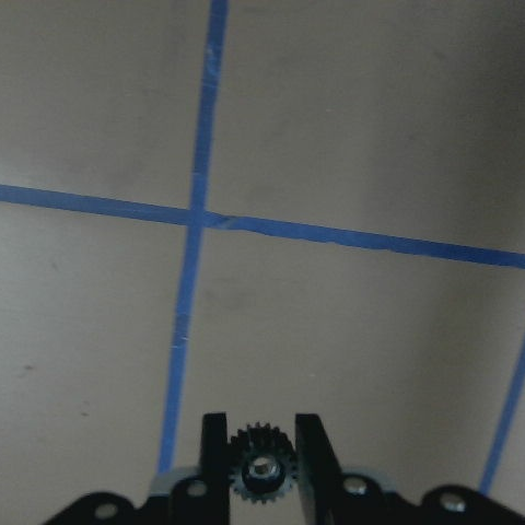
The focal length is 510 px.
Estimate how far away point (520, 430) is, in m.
0.369
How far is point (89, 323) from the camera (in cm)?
32.2
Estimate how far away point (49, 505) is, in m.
0.354
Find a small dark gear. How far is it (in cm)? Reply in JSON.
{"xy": [263, 458], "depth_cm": 14.8}
